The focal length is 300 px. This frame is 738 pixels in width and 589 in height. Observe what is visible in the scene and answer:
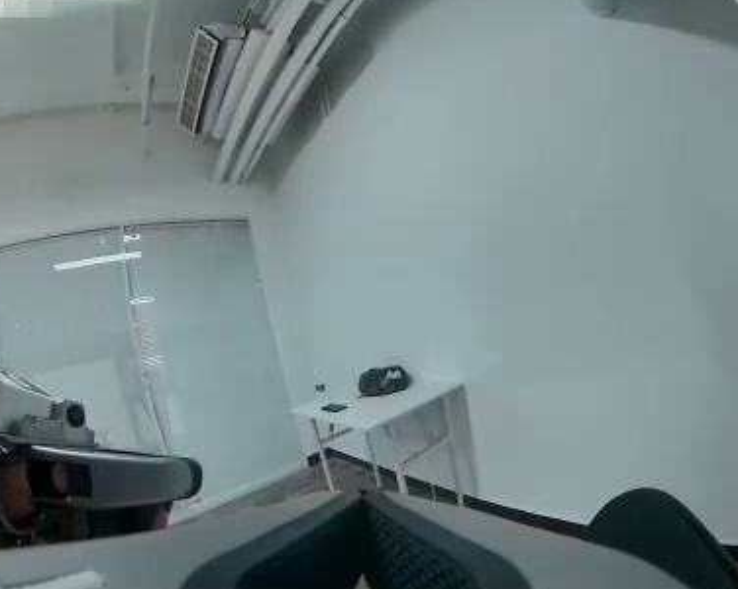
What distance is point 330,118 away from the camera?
2022mm

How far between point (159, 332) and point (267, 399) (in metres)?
1.076

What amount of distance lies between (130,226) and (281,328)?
1559 mm

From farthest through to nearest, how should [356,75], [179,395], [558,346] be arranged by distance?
[179,395]
[356,75]
[558,346]

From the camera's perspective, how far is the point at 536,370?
1.090m

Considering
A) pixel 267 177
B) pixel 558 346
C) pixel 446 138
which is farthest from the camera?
pixel 267 177

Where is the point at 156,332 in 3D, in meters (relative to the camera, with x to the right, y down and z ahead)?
(-1.674, 0.248, 2.040)

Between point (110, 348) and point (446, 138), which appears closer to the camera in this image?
point (446, 138)

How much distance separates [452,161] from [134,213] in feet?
7.926

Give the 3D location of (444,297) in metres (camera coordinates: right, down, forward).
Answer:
(0.369, 0.009, 1.438)

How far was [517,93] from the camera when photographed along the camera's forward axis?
1.049 meters

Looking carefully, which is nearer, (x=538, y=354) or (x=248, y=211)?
(x=538, y=354)

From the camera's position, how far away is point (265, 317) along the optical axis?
2610 millimetres

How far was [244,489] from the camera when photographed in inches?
83.79

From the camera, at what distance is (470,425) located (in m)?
1.354

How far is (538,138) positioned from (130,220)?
276.7cm

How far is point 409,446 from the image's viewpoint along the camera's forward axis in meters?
1.604

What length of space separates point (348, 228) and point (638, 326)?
5.455ft

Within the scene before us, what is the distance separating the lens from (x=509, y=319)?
1.180 m

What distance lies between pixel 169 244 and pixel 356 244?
159.5 cm

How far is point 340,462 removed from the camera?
2444mm

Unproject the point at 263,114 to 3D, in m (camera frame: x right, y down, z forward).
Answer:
(-0.756, -1.337, 2.022)

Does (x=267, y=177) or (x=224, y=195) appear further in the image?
(x=267, y=177)
